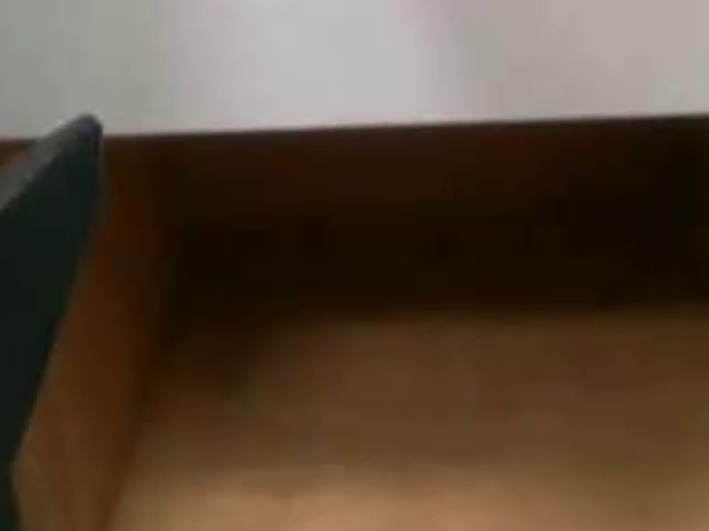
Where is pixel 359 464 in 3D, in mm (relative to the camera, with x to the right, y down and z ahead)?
(4, 85, 533)

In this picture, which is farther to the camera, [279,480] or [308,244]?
[308,244]

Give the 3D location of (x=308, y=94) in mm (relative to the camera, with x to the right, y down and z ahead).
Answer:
(-16, -45, 314)

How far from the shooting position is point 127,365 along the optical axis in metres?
0.535

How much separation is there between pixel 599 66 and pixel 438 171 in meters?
0.375

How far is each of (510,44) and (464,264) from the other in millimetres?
350

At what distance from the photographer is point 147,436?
21.82 inches

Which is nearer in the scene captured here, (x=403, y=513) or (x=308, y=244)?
(x=403, y=513)

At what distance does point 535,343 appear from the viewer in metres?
0.590

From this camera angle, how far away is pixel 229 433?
55.3 centimetres

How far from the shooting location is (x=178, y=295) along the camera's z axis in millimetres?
636

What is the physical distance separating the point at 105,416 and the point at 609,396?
29.6cm

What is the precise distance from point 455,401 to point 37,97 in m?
0.315

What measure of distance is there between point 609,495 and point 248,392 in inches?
8.74

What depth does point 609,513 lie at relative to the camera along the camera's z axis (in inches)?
19.66

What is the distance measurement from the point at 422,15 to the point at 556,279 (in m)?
0.360

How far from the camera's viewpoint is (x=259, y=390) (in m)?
0.574

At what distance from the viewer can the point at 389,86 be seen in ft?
1.018

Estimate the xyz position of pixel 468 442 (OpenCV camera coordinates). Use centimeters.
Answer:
(6.7, 7.7, 53.8)

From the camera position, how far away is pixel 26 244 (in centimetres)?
10.6
